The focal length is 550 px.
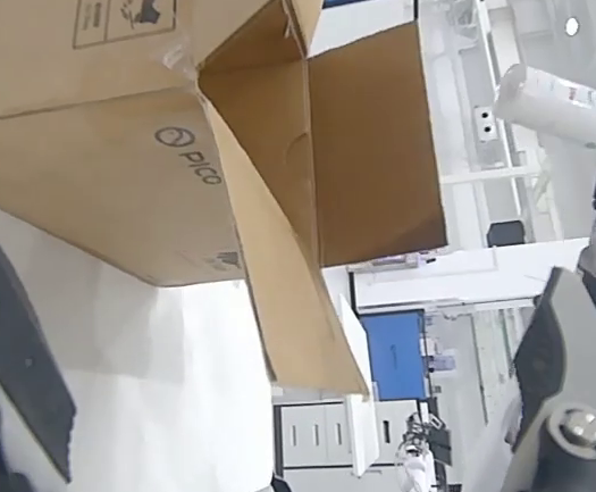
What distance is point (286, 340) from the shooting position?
0.219 metres

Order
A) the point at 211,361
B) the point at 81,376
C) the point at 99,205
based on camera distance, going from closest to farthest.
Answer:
the point at 99,205, the point at 81,376, the point at 211,361

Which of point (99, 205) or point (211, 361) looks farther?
point (211, 361)

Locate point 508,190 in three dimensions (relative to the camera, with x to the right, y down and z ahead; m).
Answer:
(2.495, -0.660, 6.541)

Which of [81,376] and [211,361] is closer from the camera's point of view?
[81,376]

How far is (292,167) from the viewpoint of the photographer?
529mm

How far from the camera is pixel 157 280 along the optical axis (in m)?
0.491

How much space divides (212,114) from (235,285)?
0.568 m

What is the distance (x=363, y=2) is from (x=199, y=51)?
3342mm

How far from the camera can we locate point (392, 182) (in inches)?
20.52

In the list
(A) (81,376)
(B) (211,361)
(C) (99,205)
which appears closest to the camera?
(C) (99,205)

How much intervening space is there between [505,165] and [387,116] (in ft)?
21.034

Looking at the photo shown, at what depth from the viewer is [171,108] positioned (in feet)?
0.731

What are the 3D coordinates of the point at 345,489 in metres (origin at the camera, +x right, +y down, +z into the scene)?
(0.261, 1.329, 2.959)

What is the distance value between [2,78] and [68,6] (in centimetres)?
4.5

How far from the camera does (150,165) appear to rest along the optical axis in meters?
0.268

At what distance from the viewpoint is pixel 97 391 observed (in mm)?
406

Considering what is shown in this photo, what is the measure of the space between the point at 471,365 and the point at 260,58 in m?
6.975

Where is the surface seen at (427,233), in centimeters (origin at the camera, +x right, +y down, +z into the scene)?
(11.9, -1.1, 50.5)

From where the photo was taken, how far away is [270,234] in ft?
0.862

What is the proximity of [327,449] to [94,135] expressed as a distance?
3128 millimetres

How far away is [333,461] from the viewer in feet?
10.236
